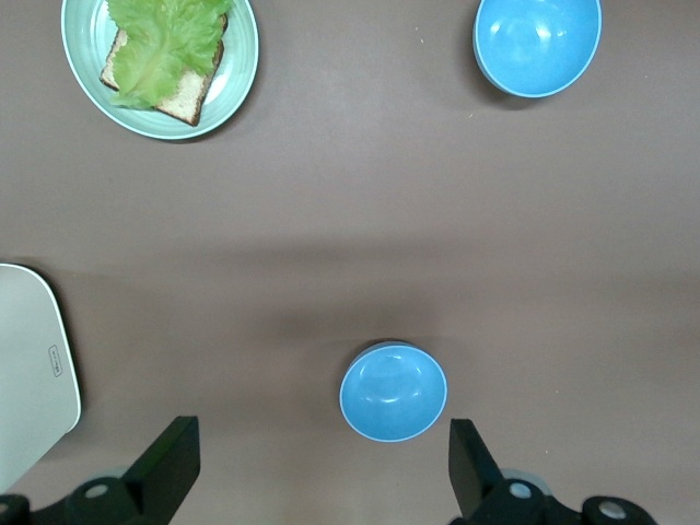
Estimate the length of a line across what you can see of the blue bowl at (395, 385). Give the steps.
Physical size ≈ 13.0 cm
Edges: (364, 435), (421, 350)
Apparent size = √((421 - 364)² + (435 - 350)²) = 102 px
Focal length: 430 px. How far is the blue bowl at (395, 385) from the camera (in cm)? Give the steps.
Distance = focal length · physical size / apparent size = 430 · 13.0 / 102 = 54.8 cm
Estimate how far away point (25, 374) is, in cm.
44.6
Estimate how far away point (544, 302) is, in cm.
56.2
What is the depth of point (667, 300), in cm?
57.2
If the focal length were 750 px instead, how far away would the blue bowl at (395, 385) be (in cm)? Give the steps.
Distance = focal length · physical size / apparent size = 750 · 13.0 / 102 = 95.6 cm
